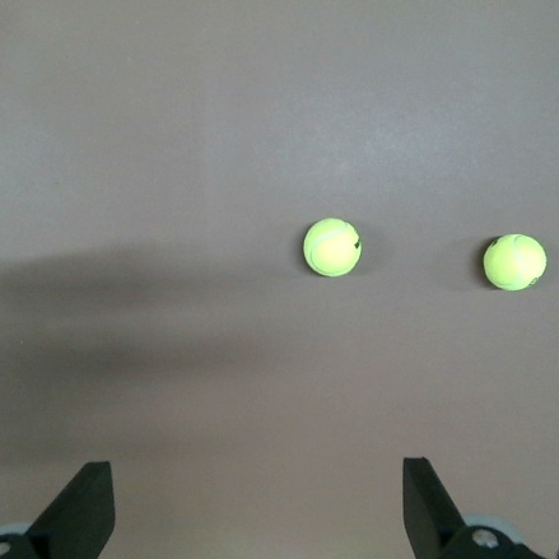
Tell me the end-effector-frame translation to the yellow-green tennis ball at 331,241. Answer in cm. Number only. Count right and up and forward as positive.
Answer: (6.0, 6.7, 39.7)
